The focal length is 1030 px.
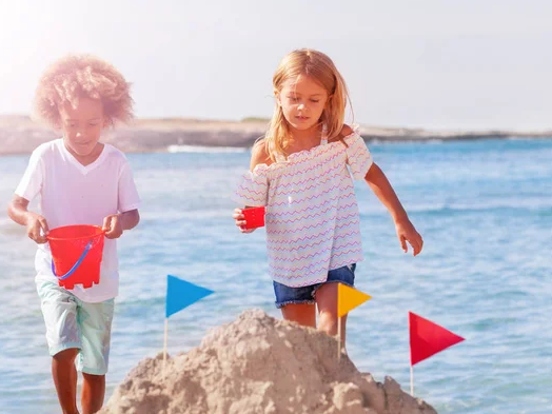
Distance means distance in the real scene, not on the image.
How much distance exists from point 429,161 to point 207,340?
2610 cm

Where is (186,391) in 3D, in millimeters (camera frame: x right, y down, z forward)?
(-232, 480, 2682)

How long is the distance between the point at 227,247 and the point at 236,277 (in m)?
1.91

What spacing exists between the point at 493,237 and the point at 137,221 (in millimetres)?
8077

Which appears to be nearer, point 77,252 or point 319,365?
point 319,365

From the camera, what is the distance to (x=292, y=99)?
385cm

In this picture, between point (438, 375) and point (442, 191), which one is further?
point (442, 191)

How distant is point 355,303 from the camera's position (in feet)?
9.40

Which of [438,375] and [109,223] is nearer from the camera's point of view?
[109,223]

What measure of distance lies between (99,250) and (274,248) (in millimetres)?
651

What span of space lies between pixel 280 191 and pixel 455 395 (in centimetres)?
207

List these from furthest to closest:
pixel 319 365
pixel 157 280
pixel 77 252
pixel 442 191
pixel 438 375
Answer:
pixel 442 191
pixel 157 280
pixel 438 375
pixel 77 252
pixel 319 365

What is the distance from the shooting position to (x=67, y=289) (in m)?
3.87

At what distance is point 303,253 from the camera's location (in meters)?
3.84

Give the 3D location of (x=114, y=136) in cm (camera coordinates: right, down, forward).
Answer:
(-419, -183, 2669)

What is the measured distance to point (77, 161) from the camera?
13.1ft

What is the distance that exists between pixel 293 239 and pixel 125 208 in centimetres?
68

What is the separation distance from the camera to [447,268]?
30.6 feet

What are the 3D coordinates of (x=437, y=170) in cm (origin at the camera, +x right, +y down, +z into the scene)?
(387, -88, 2472)

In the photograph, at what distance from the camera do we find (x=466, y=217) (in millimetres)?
13862

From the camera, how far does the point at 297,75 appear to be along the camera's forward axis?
3.83 metres

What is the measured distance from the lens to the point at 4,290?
27.2 ft

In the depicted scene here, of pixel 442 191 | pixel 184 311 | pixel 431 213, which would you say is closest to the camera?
pixel 184 311
